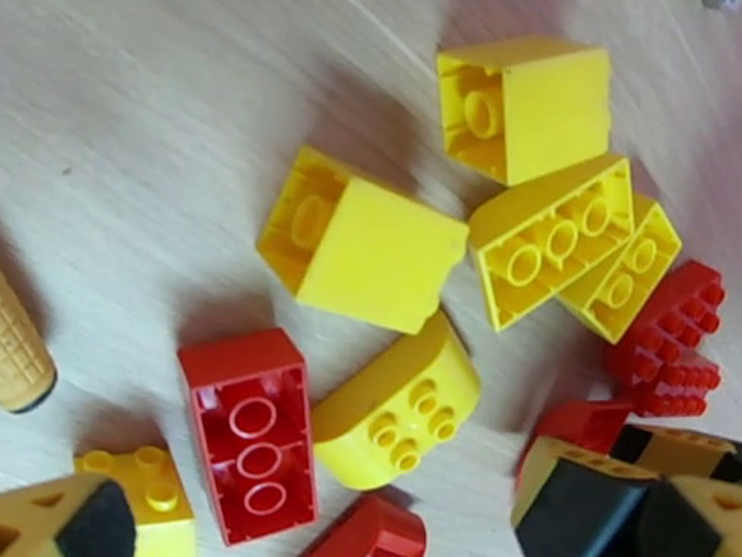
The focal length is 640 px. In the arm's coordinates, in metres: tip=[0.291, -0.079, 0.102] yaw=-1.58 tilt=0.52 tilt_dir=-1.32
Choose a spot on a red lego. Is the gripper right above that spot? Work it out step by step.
Red lego: pixel (248, 401)
Going straight down, the gripper lands at: (215, 279)
Gap right in the picture ≈ -0.001 m
Gap up in the picture ≈ -0.025 m
Picture right, in the arm's axes = (cos(yaw), sin(yaw)) = (cos(-1.58), sin(-1.58)) = (-0.009, -1.000)
Picture up, in the arm's axes = (-sin(yaw), cos(yaw)) = (1.000, -0.009)
Move = gap right × picture right + gap up × picture up = -0.001 × (-0.009, -1.000) + (-0.025) × (1.000, -0.009) = (-0.025, 0.001) m
Target = tip + move = (0.291, -0.079) + (-0.025, 0.001) = (0.266, -0.078) m
Distance to move = √((-0.025)² + 0.001²) = 0.025 m
Lined up (within 0.02 m)? 0.025 ≥ 0.02, so no
